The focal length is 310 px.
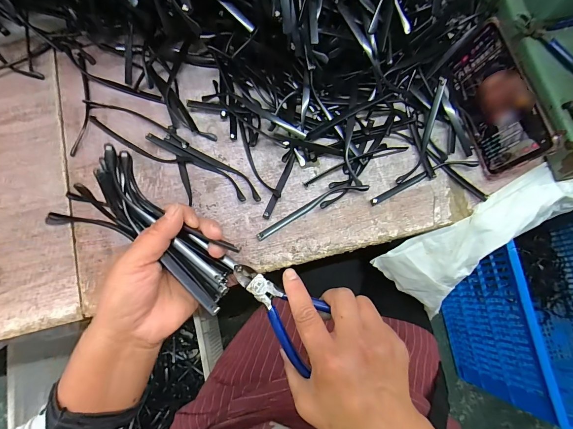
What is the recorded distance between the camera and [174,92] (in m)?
0.388

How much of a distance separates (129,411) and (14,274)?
214 mm

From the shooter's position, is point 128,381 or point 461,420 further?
point 461,420

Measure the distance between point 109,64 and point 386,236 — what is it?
41.2cm

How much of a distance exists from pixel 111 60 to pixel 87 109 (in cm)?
7.6

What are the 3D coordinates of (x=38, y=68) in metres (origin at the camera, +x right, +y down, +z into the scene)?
(-0.312, -0.184, 0.402)

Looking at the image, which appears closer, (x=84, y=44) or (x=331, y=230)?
(x=331, y=230)

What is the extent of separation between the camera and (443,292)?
1.353 ft

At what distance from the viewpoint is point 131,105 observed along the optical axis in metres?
0.389

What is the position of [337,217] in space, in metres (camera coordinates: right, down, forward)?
(0.060, 0.004, 0.360)

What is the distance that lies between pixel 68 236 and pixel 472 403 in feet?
3.976

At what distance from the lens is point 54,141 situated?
0.378 metres

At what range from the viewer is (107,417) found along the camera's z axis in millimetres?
239

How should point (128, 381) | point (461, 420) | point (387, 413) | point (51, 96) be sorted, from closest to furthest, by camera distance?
point (387, 413) → point (128, 381) → point (51, 96) → point (461, 420)

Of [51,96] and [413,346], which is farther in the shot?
[413,346]

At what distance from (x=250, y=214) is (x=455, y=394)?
3.437ft

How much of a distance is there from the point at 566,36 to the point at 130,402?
60.9 centimetres

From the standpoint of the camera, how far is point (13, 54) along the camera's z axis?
0.416 metres

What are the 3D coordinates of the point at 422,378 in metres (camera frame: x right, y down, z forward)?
(0.194, 0.233, 0.429)

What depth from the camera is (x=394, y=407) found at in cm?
21.4

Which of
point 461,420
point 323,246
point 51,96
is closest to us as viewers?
point 323,246

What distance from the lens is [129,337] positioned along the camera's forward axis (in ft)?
0.756

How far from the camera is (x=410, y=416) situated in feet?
0.707
